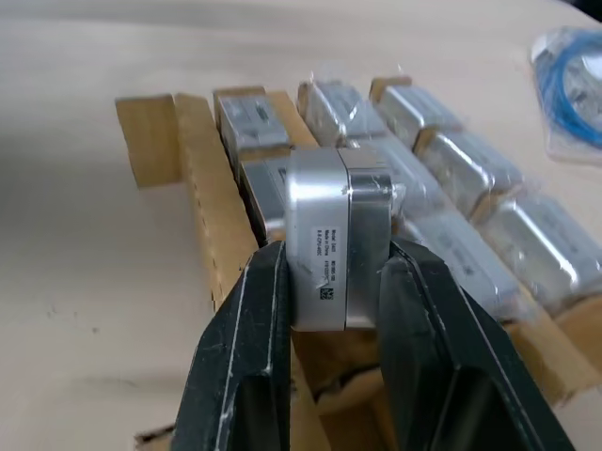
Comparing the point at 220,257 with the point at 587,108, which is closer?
the point at 220,257

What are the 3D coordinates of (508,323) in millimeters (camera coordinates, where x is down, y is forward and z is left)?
(29, 106, -61)

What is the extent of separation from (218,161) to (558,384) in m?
0.139

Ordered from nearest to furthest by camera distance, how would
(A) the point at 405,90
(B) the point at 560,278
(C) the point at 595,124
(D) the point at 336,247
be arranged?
1. (D) the point at 336,247
2. (B) the point at 560,278
3. (A) the point at 405,90
4. (C) the point at 595,124

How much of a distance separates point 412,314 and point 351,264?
0.021 meters

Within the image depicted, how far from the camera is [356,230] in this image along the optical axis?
0.082 metres

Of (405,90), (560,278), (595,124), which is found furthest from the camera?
(595,124)

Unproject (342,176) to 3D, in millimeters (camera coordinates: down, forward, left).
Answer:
(-11, 83, -10)

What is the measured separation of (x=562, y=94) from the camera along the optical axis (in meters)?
0.278

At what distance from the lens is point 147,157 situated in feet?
0.606

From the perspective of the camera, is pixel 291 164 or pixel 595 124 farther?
pixel 595 124

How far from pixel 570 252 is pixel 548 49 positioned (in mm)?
297

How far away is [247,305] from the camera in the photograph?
6.8cm

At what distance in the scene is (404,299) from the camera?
69 millimetres

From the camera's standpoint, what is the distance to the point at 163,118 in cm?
17.6

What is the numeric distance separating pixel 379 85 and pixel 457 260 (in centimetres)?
12.3

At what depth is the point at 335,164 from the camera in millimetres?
87

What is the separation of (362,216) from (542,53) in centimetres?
36.6

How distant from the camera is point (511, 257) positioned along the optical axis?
132 mm

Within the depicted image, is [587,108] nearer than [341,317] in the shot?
No

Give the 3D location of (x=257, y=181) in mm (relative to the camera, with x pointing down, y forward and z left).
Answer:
(-16, 136, 14)

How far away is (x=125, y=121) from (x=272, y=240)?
10.3 centimetres

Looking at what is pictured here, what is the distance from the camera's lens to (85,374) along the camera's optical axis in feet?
0.416
